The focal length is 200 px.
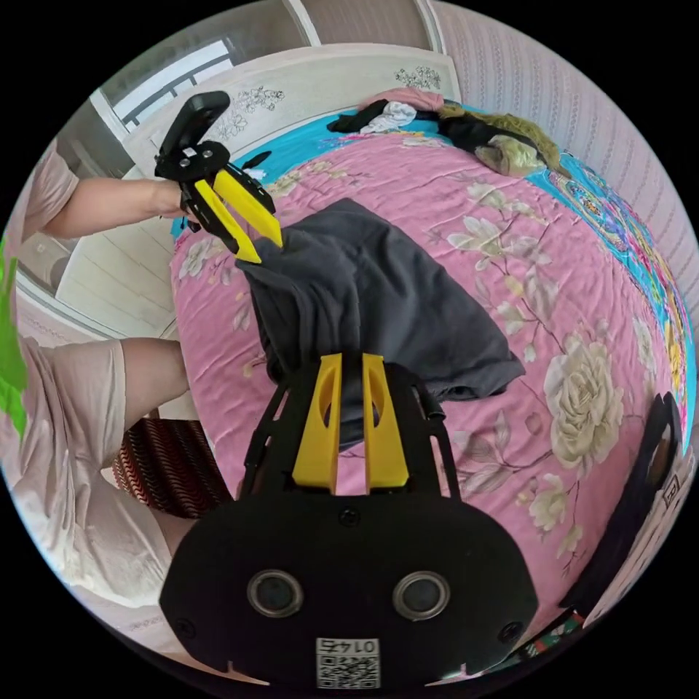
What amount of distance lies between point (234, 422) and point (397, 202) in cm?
40.2

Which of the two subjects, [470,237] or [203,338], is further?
[203,338]

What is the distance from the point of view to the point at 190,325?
29.8 cm

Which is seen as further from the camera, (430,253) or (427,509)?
(430,253)

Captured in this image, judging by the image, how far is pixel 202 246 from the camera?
34.9 centimetres

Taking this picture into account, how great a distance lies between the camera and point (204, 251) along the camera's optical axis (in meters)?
0.338

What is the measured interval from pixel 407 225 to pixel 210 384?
36.1cm

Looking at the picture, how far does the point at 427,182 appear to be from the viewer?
0.921ft

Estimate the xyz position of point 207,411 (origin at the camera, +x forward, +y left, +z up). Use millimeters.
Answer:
(239, 192, -75)

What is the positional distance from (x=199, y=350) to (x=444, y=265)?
37.2cm

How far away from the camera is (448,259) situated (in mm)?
228

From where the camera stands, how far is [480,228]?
0.763 feet

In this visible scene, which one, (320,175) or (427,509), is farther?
(320,175)

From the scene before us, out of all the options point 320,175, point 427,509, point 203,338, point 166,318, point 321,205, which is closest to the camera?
point 427,509

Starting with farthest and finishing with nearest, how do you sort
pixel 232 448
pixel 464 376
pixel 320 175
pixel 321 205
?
pixel 320 175 > pixel 321 205 > pixel 232 448 > pixel 464 376

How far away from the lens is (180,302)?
327mm

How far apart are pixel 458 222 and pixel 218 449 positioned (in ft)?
1.527

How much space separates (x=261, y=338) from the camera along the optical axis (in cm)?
22.5

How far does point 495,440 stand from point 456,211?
326 mm

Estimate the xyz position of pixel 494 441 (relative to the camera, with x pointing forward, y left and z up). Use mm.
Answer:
(161, -147, -84)

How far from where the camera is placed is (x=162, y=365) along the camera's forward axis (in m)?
0.338

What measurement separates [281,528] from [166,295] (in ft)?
4.971

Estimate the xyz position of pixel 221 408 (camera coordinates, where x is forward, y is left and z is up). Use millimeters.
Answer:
(231, 161, -66)
